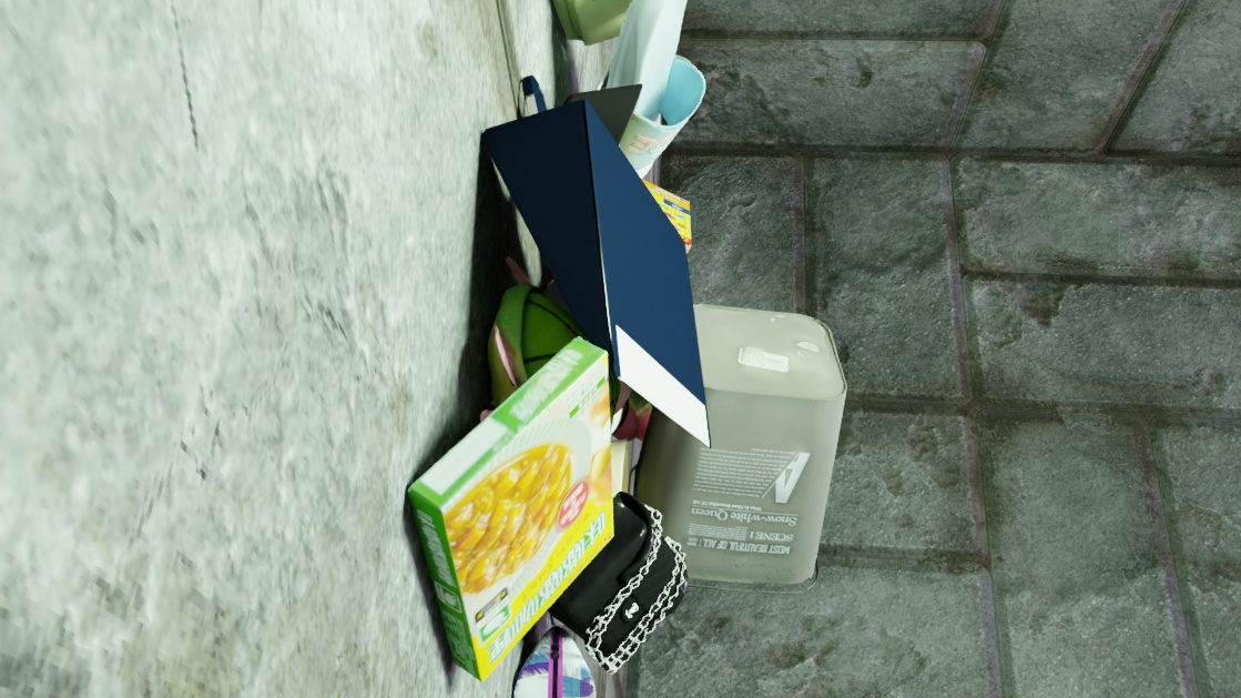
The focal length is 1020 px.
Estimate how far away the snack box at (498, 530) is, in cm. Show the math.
Edges: (582, 339), (480, 679)
Actual size ≈ 20.0 cm
Size in pixels = √((582 - 480)² + (679 - 339)²) = 355 px
Distance = focal length × actual size / size in pixels = 1020 × 20.0 / 355 = 57.5 cm
